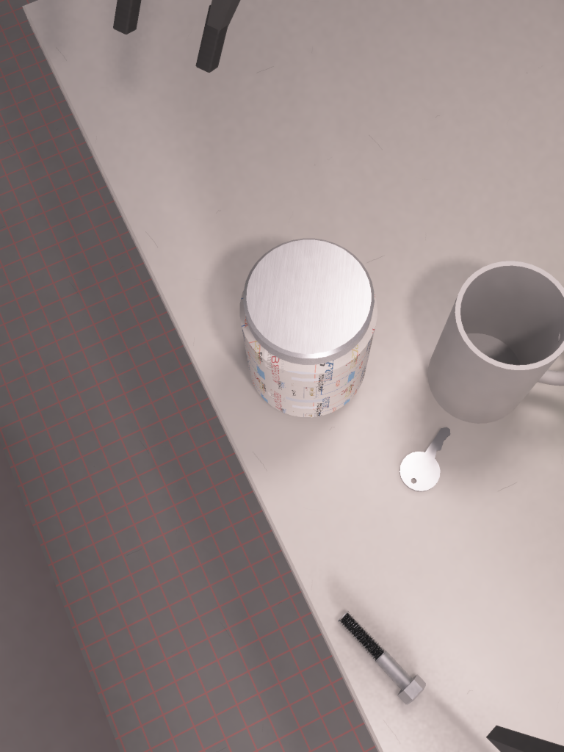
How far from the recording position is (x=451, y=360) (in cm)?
52.0

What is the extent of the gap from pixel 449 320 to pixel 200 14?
1.211ft

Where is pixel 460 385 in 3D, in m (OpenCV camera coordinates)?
(0.113, 0.006, 0.532)

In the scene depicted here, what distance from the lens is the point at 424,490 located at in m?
0.566

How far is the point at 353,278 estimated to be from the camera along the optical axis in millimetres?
492

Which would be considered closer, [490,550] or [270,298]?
[270,298]

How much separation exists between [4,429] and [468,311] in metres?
1.079

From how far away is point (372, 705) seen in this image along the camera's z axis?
1.725ft

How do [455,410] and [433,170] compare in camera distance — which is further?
[433,170]

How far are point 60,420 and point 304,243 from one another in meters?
1.038

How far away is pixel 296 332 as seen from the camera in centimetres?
48.2

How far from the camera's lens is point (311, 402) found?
0.548 meters

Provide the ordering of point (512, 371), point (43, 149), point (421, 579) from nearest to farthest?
point (512, 371), point (421, 579), point (43, 149)

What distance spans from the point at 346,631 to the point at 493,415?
0.171 m

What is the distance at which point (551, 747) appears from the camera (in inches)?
13.07

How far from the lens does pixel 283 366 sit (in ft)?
1.624

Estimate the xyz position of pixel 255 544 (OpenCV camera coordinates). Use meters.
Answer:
(-0.042, 0.274, 1.373)
